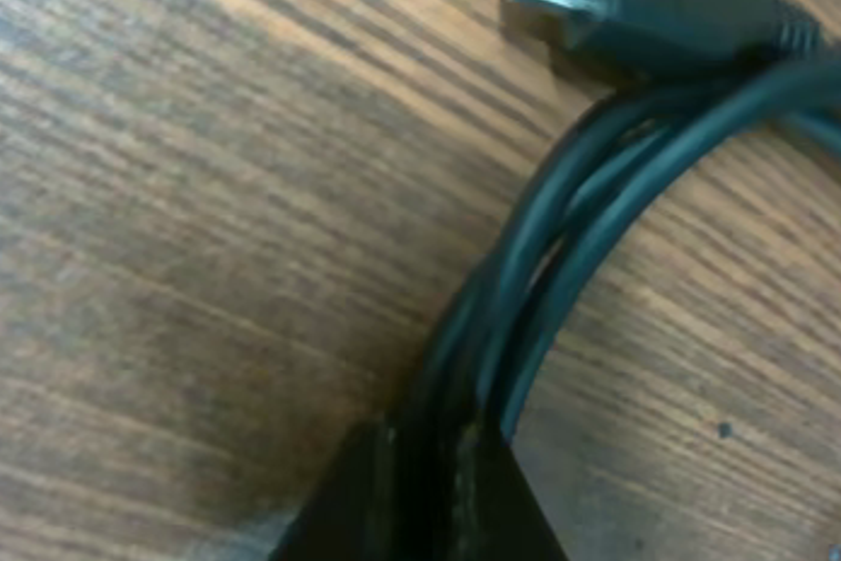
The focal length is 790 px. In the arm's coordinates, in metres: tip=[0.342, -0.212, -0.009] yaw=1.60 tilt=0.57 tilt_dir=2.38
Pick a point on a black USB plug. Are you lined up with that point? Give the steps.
Black USB plug: pixel (660, 13)
Going straight down, the gripper lands at: (394, 444)
Error right in the image ≈ 0.029 m
Error up in the image ≈ 0.055 m
Image right, in the arm's axes = (cos(yaw), sin(yaw)) = (cos(1.60), sin(1.60)) = (-0.029, 1.000)
Image up, in the arm's axes = (-sin(yaw), cos(yaw)) = (-1.000, -0.029)
Move = error right · image right + error up · image up = 0.029 · (-0.029, 1.000) + 0.055 · (-1.000, -0.029) = (-0.056, 0.027) m
New position = tip + move = (0.342, -0.212) + (-0.056, 0.027) = (0.286, -0.185) m
Distance to move = √((-0.056)² + 0.027²) = 0.062 m
Lined up (within 0.02 m)? 0.062 ≥ 0.02, so no
